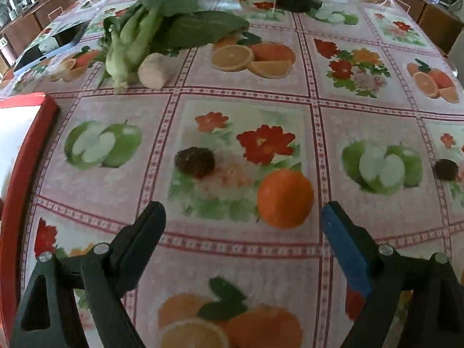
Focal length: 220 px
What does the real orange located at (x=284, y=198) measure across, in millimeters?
33 millimeters
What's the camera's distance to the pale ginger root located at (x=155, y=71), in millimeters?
172 millimeters
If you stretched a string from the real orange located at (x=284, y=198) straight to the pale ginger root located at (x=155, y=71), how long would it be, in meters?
0.146 meters
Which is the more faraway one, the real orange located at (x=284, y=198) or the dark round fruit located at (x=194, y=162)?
The dark round fruit
